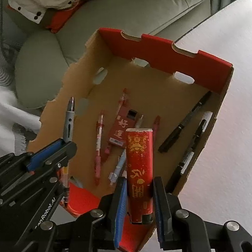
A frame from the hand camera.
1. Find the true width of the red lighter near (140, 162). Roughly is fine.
Somewhere near 2 centimeters.
